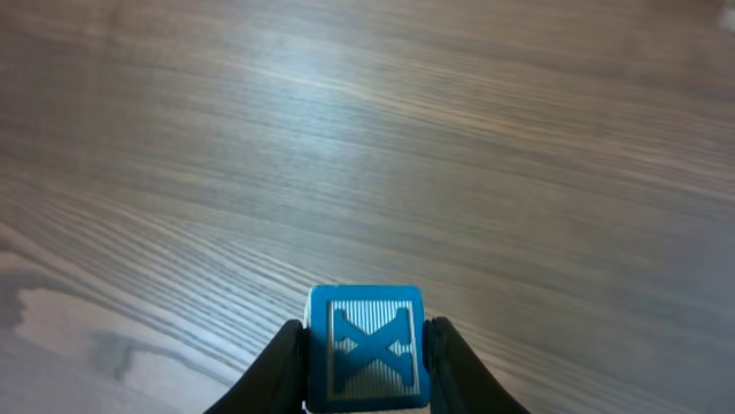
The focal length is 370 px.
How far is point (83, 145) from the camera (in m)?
0.308
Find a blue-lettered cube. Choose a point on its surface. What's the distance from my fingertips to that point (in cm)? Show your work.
Where the fingertips would meet: at (364, 340), depth: about 9.5 cm
Blue-lettered cube: at (369, 377), depth: about 8.6 cm
Ahead = object depth - fingertip depth = 8.6 - 9.5 = -0.9 cm
Right of the fingertips: about 0.1 cm
Down from the fingertips: about 0.6 cm
Distance = sqrt(ahead^2 + right^2 + down^2) = sqrt((-0.9)^2 + 0.1^2 + 0.6^2) = 1.1 cm
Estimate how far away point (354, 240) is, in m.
0.260
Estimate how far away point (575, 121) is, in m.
0.224
